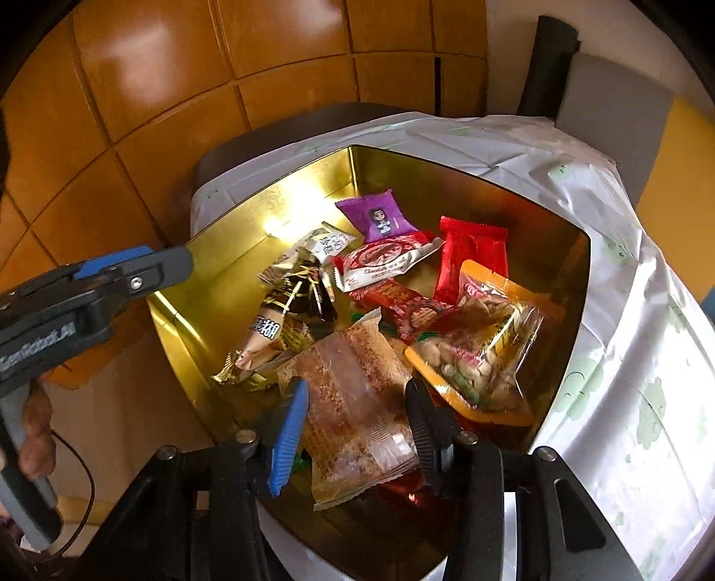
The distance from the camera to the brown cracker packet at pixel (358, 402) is 10.8 cm.
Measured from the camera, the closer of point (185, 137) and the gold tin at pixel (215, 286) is the gold tin at pixel (215, 286).
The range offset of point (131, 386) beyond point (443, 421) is 68.5 cm.
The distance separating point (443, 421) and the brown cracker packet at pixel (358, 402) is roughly 3.7 cm.
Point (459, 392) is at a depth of 13.2 cm.
